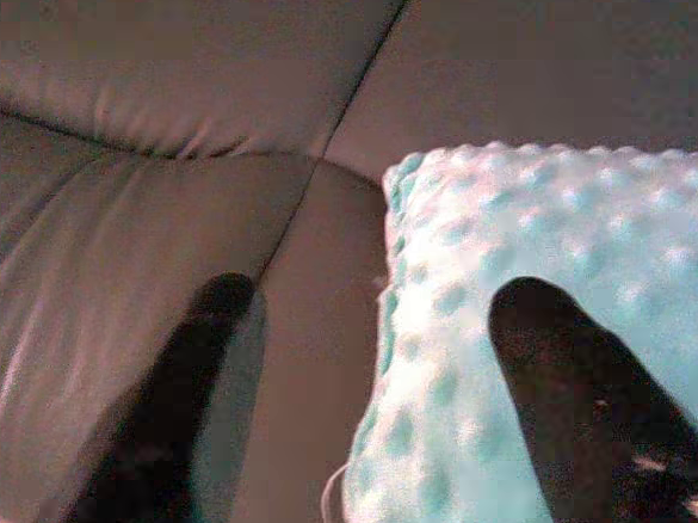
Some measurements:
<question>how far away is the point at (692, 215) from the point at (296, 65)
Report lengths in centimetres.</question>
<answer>24.7 centimeters</answer>
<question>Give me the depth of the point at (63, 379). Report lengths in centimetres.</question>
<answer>24.0 centimeters</answer>
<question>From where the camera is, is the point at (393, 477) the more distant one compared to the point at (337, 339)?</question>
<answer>no</answer>
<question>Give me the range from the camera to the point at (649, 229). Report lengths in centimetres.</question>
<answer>14.7 centimeters</answer>
